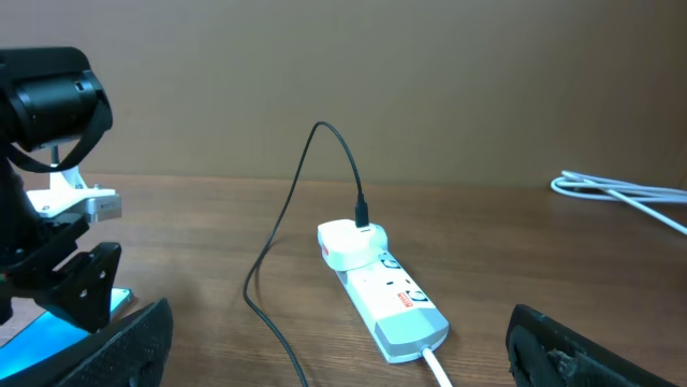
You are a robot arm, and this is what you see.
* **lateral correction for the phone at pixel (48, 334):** left
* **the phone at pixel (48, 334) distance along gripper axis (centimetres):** 16
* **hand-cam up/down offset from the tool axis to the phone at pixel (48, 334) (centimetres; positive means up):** -18
